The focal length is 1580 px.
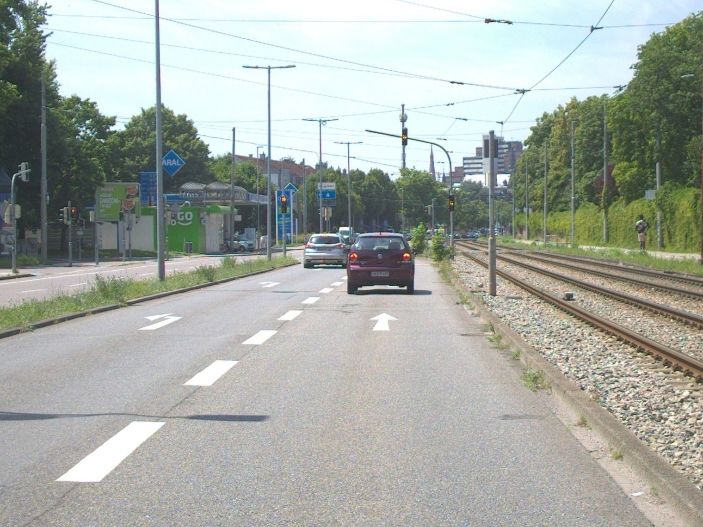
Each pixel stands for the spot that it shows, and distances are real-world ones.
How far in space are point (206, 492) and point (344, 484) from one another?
80 centimetres

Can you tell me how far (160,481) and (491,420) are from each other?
3.72 metres

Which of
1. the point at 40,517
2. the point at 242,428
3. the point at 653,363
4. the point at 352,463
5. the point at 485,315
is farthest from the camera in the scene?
the point at 485,315

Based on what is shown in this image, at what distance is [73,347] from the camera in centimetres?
1996

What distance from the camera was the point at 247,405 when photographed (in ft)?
44.0

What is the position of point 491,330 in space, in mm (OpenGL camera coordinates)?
(2097, -1000, -23627)

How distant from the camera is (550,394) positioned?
46.9 feet

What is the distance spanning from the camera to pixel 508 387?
14.9m

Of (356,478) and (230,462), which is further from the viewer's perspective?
(230,462)

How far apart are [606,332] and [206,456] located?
1214cm

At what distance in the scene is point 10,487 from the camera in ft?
30.2

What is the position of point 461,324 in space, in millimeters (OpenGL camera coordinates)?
(1703, -945, -24565)

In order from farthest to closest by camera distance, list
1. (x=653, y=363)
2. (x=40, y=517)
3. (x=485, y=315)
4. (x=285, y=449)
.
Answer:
(x=485, y=315) > (x=653, y=363) > (x=285, y=449) > (x=40, y=517)

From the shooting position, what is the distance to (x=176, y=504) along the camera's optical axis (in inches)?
338

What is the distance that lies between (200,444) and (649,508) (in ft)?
11.7

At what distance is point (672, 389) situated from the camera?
1423 centimetres

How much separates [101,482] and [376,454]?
76.4 inches

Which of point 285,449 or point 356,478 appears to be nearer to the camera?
point 356,478

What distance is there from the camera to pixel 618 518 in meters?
8.07

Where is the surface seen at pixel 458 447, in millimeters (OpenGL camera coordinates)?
(725, -1243, -10784)

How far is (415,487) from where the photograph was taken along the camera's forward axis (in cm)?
921

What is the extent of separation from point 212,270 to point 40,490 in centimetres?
3733

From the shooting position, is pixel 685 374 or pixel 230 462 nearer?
pixel 230 462
